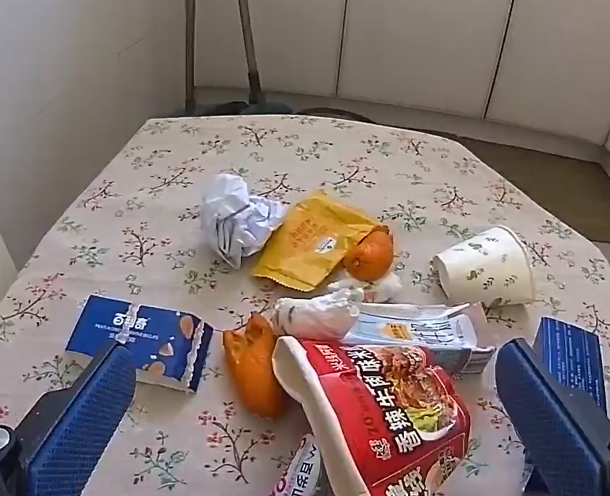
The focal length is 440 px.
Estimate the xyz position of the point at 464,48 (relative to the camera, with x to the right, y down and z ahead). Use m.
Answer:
(0.392, -0.488, 0.966)

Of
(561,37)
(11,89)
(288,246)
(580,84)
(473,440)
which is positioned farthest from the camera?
(580,84)

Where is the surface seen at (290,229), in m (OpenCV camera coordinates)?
(-0.014, -0.017, 0.414)

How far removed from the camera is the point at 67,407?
80 mm

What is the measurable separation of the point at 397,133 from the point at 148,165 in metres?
0.323

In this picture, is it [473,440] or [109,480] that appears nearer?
[109,480]

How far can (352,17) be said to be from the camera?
0.956 meters

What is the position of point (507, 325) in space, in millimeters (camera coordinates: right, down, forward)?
(175, 70, 356)

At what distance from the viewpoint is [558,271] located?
0.412 meters

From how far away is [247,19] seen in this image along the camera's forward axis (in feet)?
2.643

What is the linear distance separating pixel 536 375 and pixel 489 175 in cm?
50.9

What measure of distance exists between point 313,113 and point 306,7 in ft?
0.942

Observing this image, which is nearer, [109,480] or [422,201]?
[109,480]

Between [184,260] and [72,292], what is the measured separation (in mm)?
108

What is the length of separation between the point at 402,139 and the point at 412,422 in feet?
1.388

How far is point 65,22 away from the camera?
0.534 m

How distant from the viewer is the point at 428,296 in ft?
1.247

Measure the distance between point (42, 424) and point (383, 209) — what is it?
41.7 centimetres

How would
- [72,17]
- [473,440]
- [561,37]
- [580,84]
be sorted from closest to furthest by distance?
[473,440], [72,17], [561,37], [580,84]

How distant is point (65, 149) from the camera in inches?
24.27

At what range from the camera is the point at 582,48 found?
901mm

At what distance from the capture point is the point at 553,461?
0.075 m
